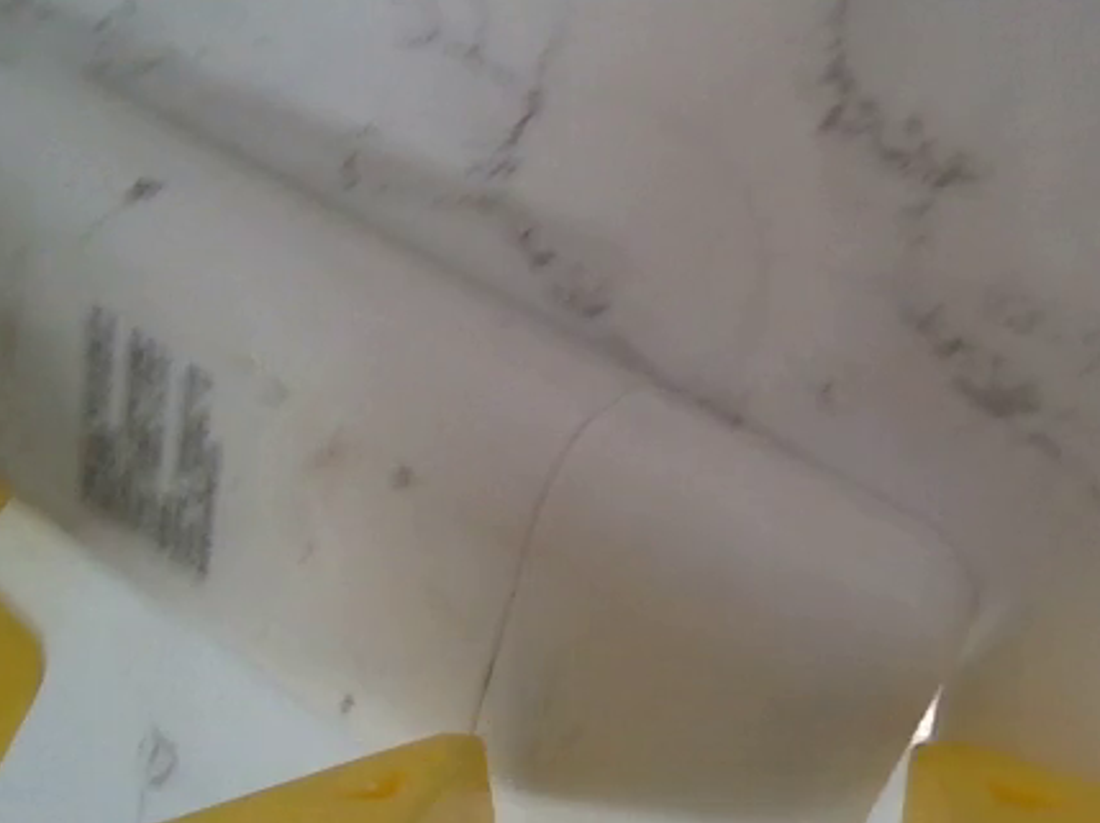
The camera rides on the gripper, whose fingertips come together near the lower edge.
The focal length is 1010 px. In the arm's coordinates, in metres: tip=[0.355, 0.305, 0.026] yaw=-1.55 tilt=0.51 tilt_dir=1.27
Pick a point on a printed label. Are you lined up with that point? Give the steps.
Printed label: pixel (147, 480)
Going straight down, the gripper lands at: (698, 790)
Error right in the image: about -0.063 m
Error up in the image: about 0.022 m
Image right, in the arm's axes = (cos(yaw), sin(yaw)) = (cos(-1.55), sin(-1.55)) = (0.021, -1.000)
Image up, in the arm's axes = (-sin(yaw), cos(yaw)) = (1.000, 0.021)
Move = error right * image right + error up * image up = -0.063 * (0.021, -1.000) + 0.022 * (1.000, 0.021) = (0.021, 0.063) m
Goal = tip + move = (0.355, 0.305) + (0.021, 0.063) = (0.376, 0.368) m
Length of the move = sqrt(0.021^2 + 0.063^2) = 0.066 m
Lined up (within 0.02 m)? 0.066 >= 0.02, so no
